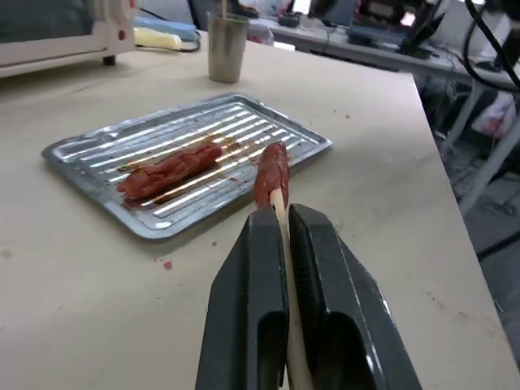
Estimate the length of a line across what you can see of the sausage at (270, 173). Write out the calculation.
Physical size ≈ 1.4 cm
Edge pixels: (256, 173), (289, 174)
Apparent size = √((289 − 256)² + (174 − 173)²) = 33 px
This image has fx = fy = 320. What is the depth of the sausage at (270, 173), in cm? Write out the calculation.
Distance from the camera = focal length × physical size ÷ apparent size = 320 × 1.4 ÷ 33 = 13.6 cm
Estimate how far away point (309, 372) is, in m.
0.063
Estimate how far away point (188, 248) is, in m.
0.184
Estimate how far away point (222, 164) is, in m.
0.266
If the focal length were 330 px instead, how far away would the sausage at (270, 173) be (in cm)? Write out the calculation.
Distance from the camera = focal length × physical size ÷ apparent size = 330 × 1.4 ÷ 33 = 14.0 cm
